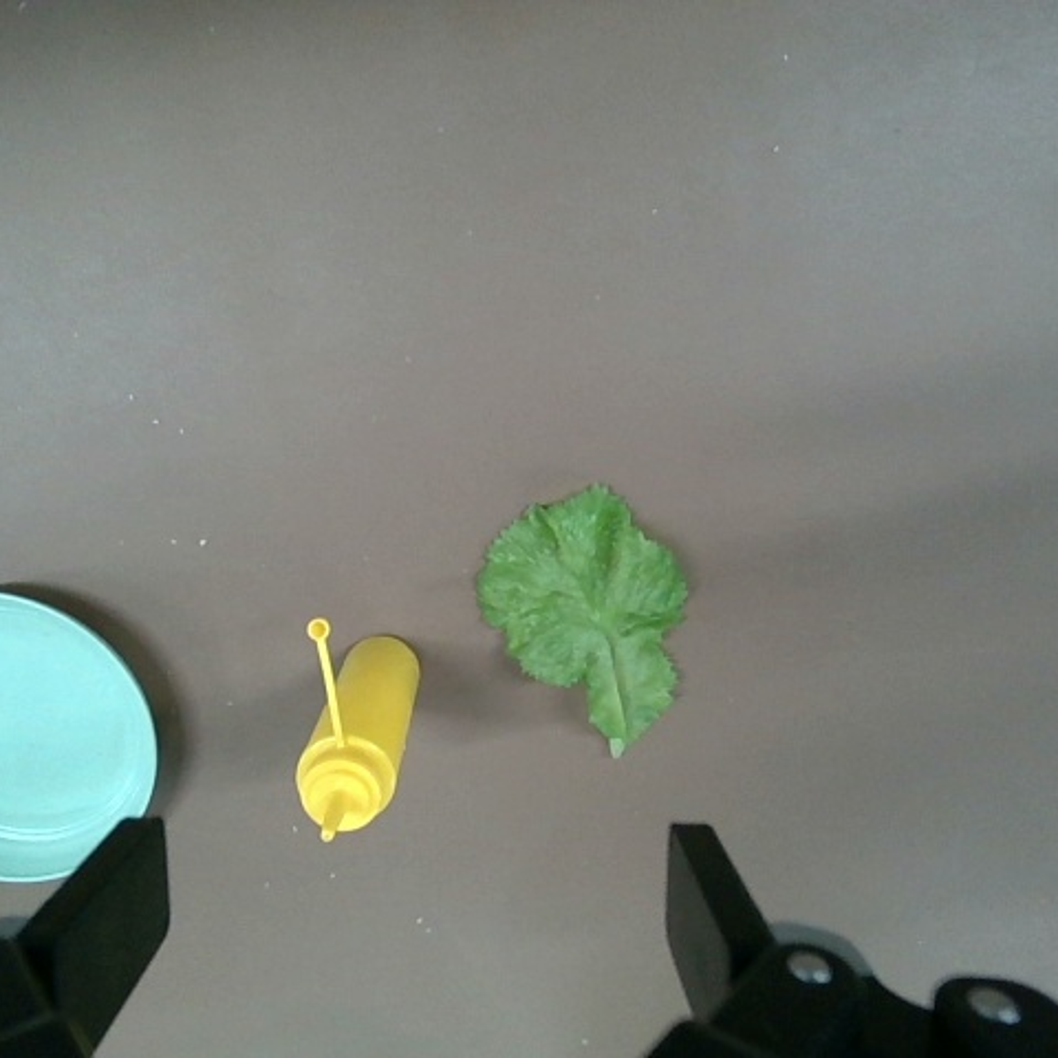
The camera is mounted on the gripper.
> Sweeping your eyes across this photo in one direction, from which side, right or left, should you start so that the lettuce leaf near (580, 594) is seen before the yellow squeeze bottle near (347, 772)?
right
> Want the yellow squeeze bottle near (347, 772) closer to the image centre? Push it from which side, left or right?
left
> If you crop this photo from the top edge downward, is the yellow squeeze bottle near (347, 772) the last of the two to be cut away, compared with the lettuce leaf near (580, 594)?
yes
